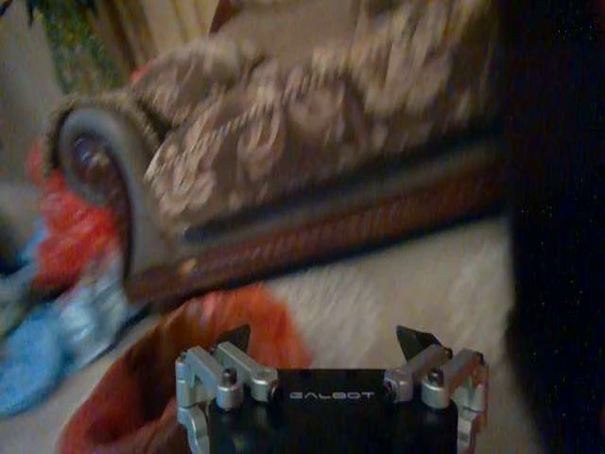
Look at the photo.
The spot at (x=296, y=68) and the spot at (x=248, y=300): which is further from the camera? Use a full sentence.

Comparing the spot at (x=296, y=68) with the spot at (x=248, y=300), the object at greater depth is the spot at (x=296, y=68).

Please determine whether the spot at (x=285, y=158) is closer to the camera than the spot at (x=501, y=326). Write 1 for yes and 0 for no.

0

Measure how far the spot at (x=16, y=70) and the spot at (x=248, y=300) are from each other. Roughly is fine. Reply in plain English.

Straight-line distance, the spot at (x=16, y=70) to the spot at (x=248, y=300): 245 centimeters.

I'm trying to tell which is farther from the camera, the spot at (x=364, y=167) or the spot at (x=16, y=70). Use a full sentence.

Of the spot at (x=364, y=167) and the spot at (x=16, y=70), the more remote from the camera is the spot at (x=16, y=70).

Give me the range from the camera to the spot at (x=5, y=234). Roughly is fine. Use a full sentence.

Measured from the camera, the spot at (x=5, y=234) is 195 centimeters away.

Please give distance of the spot at (x=501, y=326) from the spot at (x=364, y=167). Roughly is fine. Reply in plain English.

Straight-line distance, the spot at (x=501, y=326) to the spot at (x=364, y=167): 43 centimeters.

